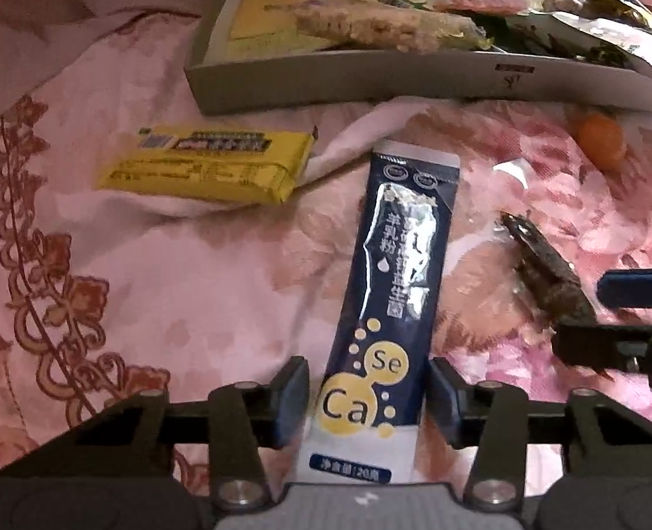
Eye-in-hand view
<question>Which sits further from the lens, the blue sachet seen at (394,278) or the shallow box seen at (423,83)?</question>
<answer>shallow box</answer>
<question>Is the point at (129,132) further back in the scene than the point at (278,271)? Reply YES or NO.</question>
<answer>YES</answer>
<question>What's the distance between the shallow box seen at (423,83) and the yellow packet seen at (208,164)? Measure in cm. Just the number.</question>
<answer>12.5</answer>
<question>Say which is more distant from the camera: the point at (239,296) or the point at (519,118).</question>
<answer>point at (519,118)</answer>
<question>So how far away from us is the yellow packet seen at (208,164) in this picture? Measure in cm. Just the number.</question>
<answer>19.4</answer>
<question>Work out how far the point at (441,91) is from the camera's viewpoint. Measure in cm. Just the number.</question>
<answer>22.8</answer>
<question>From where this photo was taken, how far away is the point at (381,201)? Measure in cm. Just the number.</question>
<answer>19.0</answer>
